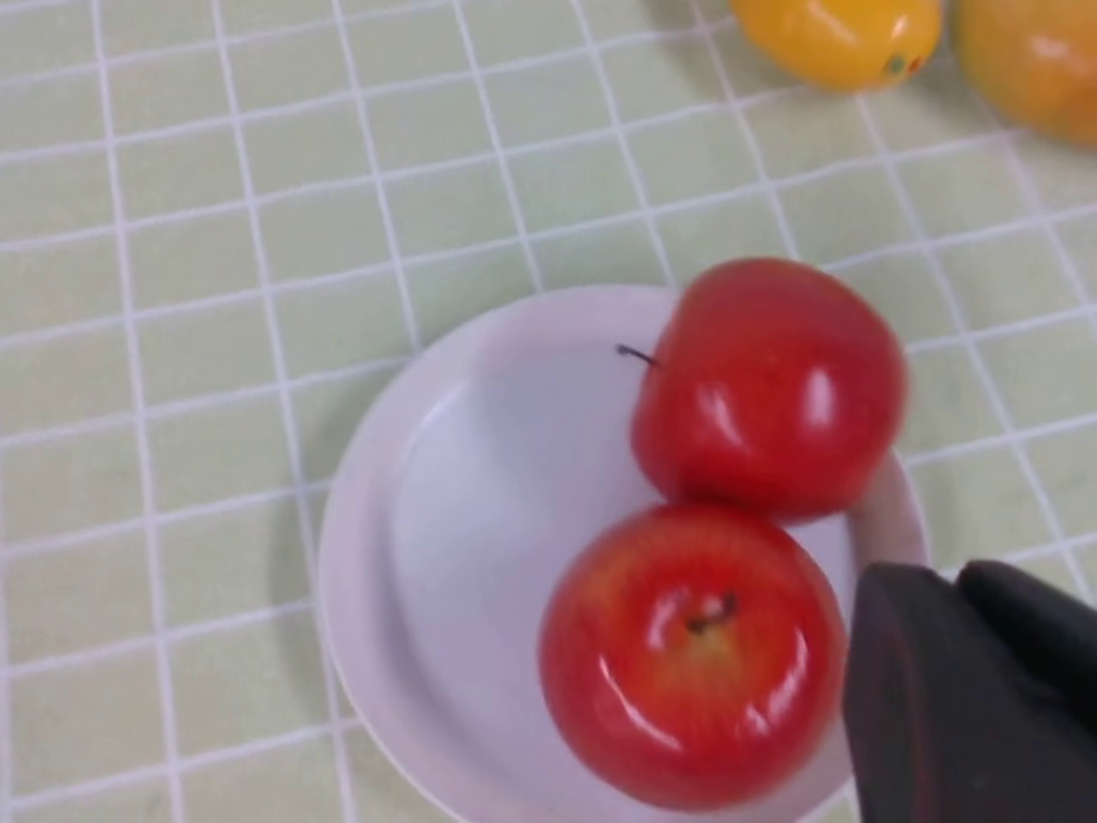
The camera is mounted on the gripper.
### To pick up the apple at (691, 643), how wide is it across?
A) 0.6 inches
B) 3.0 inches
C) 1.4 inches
B) 3.0 inches

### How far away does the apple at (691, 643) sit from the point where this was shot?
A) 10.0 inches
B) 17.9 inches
A) 10.0 inches

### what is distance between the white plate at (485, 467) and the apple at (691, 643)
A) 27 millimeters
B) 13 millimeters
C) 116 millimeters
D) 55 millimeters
C) 116 millimeters

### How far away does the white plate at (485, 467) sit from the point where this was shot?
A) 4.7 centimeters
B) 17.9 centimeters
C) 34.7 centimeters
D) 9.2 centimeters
C) 34.7 centimeters

